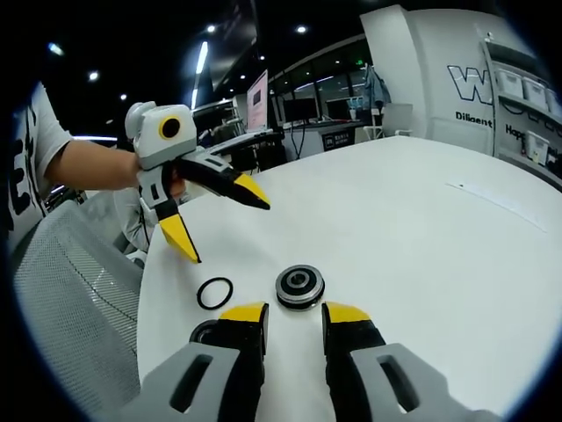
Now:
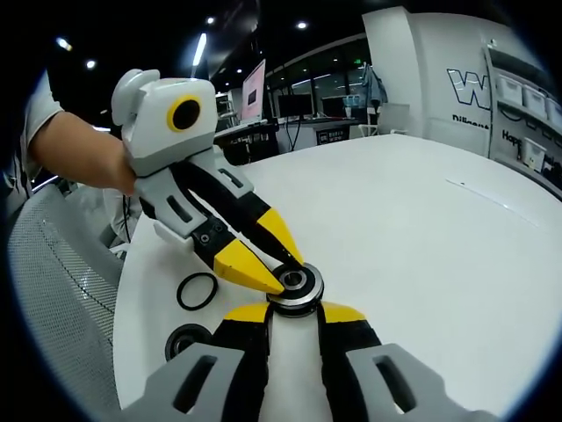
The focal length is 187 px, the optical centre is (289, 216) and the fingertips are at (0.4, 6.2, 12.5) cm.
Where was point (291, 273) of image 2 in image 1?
[297, 274]
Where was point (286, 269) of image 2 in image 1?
[293, 270]
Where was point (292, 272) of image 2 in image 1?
[298, 273]
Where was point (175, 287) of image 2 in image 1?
[194, 290]
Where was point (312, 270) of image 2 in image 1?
[314, 271]
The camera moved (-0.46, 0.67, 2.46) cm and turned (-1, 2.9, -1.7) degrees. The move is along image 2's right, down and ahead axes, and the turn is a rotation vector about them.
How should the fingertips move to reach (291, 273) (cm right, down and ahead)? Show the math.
Same point in image 1: (297, 274)
Lens distortion: small
With the camera's turn undone = (297, 274) rotated by (1, -2.9, 1.7) degrees = (286, 270)
Disparity in x = 286 − 291 = -5 px, too small to triangulate
Estimated depth ≈ 13.1 cm
Right of the camera ≈ 0.2 cm
Down from the camera ≈ 4.2 cm
Offset = (right, down, depth) − fingertips = (0.2, 4.2, 13.1) − (0.4, 6.2, 12.5) = (-0.2, -2.0, 0.6) cm
Between the fingers? no
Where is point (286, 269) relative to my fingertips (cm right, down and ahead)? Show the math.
Same point in image 1: (293, 270)
Lens distortion: small
With the camera's turn undone = (293, 270) rotated by (1, -2.9, 1.7) degrees = (282, 266)
Disparity in x = 282 − 286 = -4 px, too small to triangulate
Estimated depth ≈ 13.5 cm
Right of the camera = (x − centre x) × depth / focal length = (286 − 289) × 13.5 / 187 = -0.2 cm
Down from the camera = (y − centre y) × depth / focal length = (269 − 216) × 13.5 / 187 = 3.8 cm
Offset = (right, down, depth) − fingertips = (-0.2, 3.8, 13.5) − (0.4, 6.2, 12.5) = (-0.6, -2.4, 1.0) cm
Between the fingers? no
